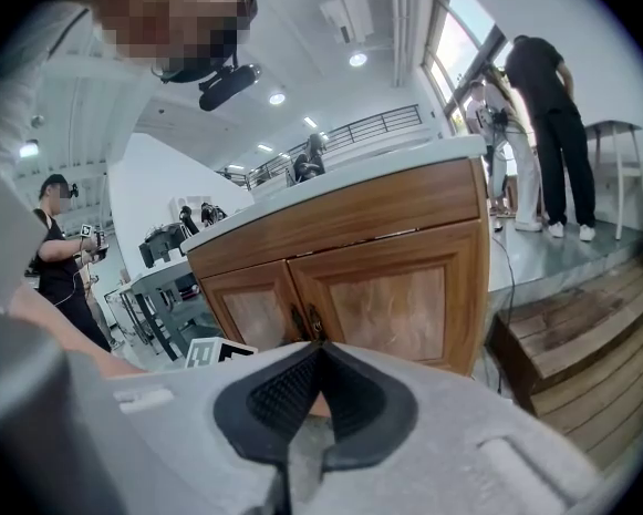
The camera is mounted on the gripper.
In this photo, of the point at <350, 216> and the point at <182, 257>, the more distant one is the point at <182, 257>.
From the viewpoint of this photo, the point at <372, 248> is 8in away.
Between the whole cabinet at <353, 273> and the point at <403, 249>, the one that comes first in depth is the point at <403, 249>.
From where the picture was taken, the point at <353, 236> is about 9in away.
The camera sees the point at <394, 289> at a depth of 9in.
